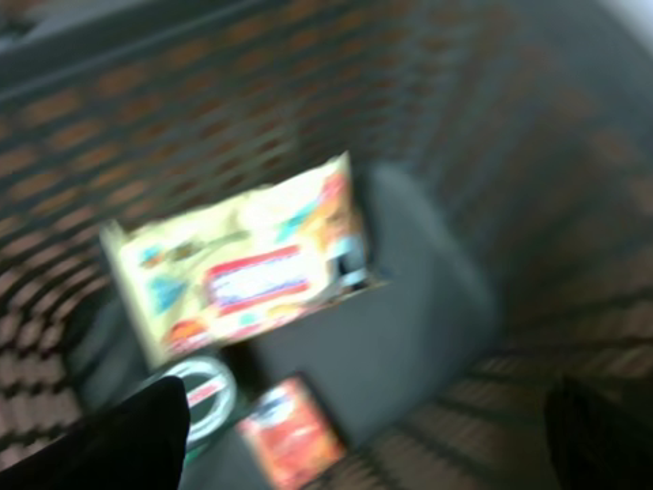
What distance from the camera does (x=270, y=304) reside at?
37.4 centimetres

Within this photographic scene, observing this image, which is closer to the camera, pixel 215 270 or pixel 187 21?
pixel 187 21

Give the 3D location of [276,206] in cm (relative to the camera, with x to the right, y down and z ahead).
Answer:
(-4.0, -3.2, 37.3)

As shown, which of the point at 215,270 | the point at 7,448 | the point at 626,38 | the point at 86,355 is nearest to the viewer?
the point at 626,38

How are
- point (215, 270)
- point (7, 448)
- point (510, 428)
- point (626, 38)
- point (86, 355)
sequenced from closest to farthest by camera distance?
1. point (626, 38)
2. point (510, 428)
3. point (7, 448)
4. point (215, 270)
5. point (86, 355)

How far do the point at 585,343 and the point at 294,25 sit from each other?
0.875 feet

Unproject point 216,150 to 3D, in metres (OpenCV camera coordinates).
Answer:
(-0.077, -0.067, 0.321)

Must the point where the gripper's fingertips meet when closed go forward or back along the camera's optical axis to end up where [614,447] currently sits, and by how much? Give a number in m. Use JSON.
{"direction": "back", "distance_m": 0.030}

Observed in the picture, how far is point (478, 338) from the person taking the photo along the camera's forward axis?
0.398 m

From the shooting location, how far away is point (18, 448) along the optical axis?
29.4 cm

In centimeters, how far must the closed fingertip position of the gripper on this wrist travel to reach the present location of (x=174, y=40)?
21.5

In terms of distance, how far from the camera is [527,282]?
36.1cm

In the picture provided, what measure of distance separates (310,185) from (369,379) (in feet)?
0.577

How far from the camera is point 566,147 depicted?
0.895ft

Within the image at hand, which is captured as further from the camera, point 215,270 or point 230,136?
point 215,270

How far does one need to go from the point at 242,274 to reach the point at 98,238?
108 mm

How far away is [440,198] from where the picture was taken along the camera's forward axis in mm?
428

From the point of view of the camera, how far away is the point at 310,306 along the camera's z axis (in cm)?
37.8

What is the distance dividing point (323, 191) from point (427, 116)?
0.369 feet

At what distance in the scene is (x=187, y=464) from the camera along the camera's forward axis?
0.362m

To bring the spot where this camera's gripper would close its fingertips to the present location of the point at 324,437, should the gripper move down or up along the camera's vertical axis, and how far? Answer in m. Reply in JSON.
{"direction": "down", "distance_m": 0.120}

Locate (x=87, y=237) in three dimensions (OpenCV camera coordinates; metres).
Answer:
(-0.170, -0.005, 0.330)

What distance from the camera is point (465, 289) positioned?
0.416 meters

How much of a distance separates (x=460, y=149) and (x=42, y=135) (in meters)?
0.292

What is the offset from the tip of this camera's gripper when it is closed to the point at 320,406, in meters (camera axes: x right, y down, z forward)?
(-0.012, 0.105, 0.286)

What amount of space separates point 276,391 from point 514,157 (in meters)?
0.263
